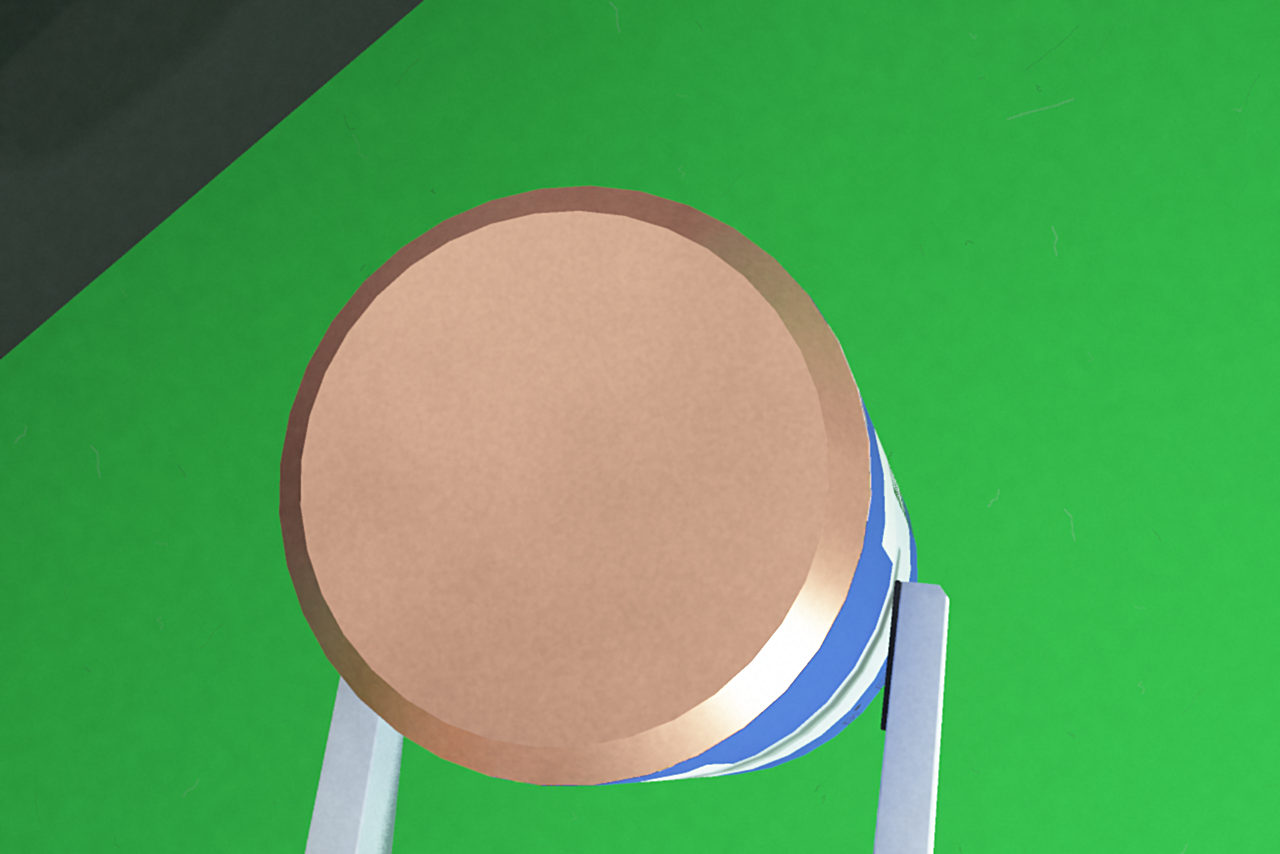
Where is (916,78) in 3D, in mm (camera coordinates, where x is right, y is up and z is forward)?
(73, 91, 512)

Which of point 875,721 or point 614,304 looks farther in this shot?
point 875,721

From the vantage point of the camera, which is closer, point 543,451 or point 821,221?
point 543,451

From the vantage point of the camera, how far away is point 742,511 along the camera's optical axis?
0.671 ft

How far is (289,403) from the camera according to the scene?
0.504 m

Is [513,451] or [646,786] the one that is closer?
[513,451]

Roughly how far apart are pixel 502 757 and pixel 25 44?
22.0 centimetres

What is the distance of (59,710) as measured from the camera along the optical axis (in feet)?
1.632

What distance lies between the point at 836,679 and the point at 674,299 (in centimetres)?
5.9

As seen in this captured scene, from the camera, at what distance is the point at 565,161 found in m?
0.510

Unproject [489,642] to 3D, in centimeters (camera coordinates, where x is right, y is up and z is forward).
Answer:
(-1.6, -2.3, 20.7)

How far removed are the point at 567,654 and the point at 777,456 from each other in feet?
0.100

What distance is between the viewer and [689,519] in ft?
0.674

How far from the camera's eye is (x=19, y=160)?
411 mm

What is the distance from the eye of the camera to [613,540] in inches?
8.13

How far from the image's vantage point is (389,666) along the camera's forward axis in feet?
0.685

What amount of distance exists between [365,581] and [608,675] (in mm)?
29
